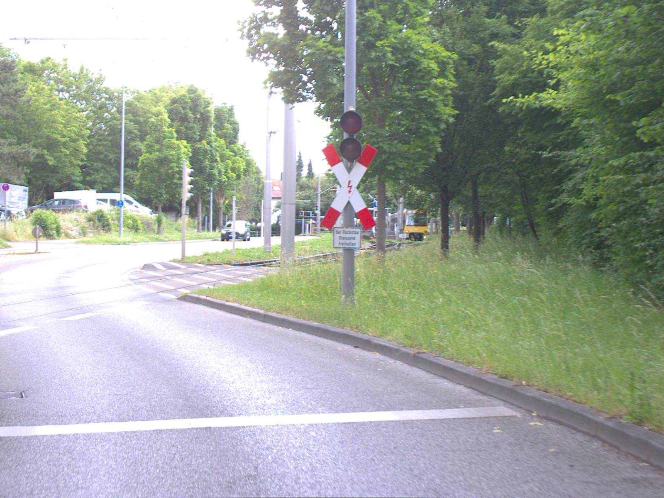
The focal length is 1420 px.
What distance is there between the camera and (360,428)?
10.3 meters

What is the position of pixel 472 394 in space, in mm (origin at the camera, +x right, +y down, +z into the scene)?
(1215, 1249, 12324)

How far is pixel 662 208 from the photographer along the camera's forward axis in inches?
883

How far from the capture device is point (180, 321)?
21040mm

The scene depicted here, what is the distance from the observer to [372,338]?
54.7ft

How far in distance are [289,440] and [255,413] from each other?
4.75 ft

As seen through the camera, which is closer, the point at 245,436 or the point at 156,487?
the point at 156,487

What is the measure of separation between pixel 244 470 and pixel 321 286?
16.3 m

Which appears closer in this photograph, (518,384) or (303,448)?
(303,448)

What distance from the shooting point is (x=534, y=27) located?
37.6m

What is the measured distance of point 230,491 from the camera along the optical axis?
7970mm

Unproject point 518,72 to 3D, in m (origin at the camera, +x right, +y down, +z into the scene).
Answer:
(4.39, -4.12, 33.51)

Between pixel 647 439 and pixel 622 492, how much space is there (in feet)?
3.14

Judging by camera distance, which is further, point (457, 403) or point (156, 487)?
point (457, 403)

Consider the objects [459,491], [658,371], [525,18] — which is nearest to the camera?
[459,491]

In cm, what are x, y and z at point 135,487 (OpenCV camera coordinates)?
(-112, 135, 810)

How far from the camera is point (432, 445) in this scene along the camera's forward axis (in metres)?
9.62

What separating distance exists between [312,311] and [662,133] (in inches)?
213

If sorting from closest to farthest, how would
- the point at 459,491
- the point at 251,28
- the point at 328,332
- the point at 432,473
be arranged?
1. the point at 459,491
2. the point at 432,473
3. the point at 328,332
4. the point at 251,28

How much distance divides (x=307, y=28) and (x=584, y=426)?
1931cm

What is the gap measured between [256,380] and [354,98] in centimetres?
1719

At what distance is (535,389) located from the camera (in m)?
11.5

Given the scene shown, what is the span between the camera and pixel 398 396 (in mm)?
12164
